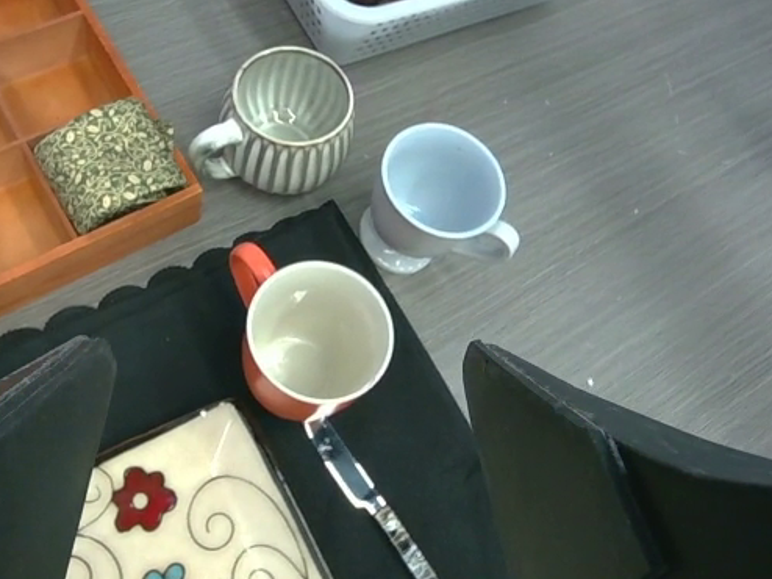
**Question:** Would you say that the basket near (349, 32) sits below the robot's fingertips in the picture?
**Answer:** no

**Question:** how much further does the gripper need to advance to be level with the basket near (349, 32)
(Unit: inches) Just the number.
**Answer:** 14.4

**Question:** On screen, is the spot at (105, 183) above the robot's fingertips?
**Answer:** yes

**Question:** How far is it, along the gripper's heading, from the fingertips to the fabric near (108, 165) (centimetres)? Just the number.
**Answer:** 21.9

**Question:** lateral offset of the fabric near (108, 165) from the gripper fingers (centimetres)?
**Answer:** 11.5 left

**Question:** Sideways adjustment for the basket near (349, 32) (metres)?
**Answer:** 0.044 right

